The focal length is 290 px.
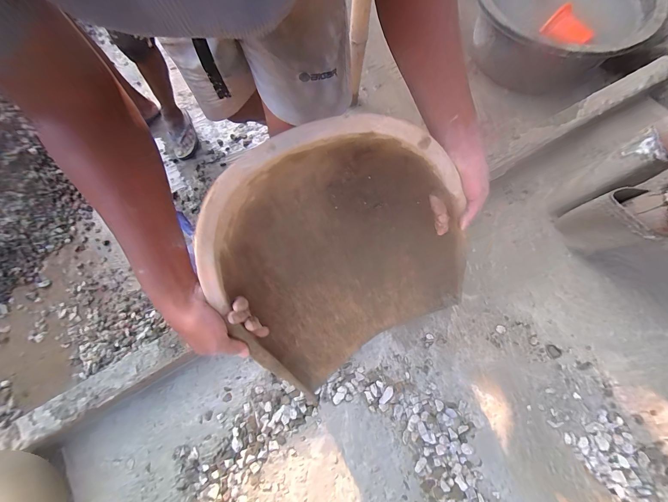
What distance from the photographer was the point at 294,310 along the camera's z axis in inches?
21.06

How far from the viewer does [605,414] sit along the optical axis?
2.203 ft

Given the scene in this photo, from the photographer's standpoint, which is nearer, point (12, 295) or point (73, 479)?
point (73, 479)

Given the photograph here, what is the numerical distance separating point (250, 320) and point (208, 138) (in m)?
1.152

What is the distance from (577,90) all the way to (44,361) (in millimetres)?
2239

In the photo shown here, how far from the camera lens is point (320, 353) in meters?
0.552

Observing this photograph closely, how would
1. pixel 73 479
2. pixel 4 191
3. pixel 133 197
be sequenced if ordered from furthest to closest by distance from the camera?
pixel 4 191 > pixel 73 479 > pixel 133 197

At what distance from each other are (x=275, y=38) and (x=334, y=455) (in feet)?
2.758

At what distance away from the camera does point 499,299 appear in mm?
768

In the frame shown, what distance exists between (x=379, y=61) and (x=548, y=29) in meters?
0.690

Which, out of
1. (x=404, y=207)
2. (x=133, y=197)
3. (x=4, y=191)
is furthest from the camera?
(x=4, y=191)

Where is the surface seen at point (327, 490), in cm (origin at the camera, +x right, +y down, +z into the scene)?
(-1.5, 53.5, 65.3)

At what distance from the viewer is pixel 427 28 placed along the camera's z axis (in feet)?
1.240

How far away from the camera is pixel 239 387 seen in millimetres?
732

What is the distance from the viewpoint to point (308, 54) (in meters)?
0.476

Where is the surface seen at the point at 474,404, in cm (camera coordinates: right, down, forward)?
(33.2, 36.1, 68.8)

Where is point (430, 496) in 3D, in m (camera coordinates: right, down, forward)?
(0.211, 0.536, 0.638)

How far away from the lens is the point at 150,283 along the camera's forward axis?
347 millimetres

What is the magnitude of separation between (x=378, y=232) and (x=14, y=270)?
1.383m

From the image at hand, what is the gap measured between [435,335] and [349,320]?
296mm

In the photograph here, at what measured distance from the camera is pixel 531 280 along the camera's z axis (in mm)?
779

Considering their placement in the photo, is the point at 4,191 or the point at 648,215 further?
the point at 4,191
